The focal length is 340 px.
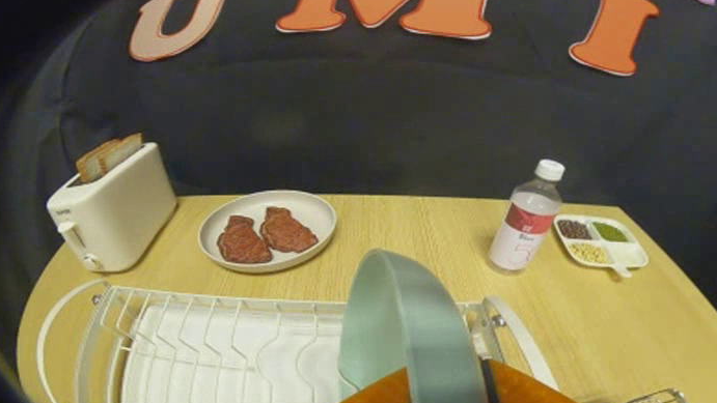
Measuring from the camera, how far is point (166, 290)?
14.54 inches

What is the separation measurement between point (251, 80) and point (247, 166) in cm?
18.8

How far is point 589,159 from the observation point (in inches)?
21.73

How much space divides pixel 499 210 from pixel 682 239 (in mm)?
591

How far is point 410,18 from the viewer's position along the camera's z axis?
0.460 metres

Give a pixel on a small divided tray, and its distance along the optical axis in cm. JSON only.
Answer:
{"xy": [600, 241], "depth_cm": 44.4}

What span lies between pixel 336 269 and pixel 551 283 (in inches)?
11.34

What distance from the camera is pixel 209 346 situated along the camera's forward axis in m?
0.298

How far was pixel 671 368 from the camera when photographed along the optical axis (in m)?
0.223

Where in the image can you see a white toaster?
(112,209)

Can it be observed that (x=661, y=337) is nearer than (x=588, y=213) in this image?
Yes

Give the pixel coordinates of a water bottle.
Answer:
(529, 221)

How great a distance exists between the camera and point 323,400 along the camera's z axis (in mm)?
247

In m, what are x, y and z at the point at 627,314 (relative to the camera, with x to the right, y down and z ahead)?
(0.349, 0.164, 0.320)

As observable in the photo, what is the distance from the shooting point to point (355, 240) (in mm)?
478

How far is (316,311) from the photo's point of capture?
330mm

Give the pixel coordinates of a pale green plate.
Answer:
(419, 350)

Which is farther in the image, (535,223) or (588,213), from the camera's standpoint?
(588,213)

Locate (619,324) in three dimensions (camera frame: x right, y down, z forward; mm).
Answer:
(323, 173, 306)

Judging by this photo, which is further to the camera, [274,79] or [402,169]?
[402,169]

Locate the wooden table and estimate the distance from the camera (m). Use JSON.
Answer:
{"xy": [664, 330], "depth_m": 0.281}

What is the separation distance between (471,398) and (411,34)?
1.793ft

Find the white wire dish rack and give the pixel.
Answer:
(187, 371)
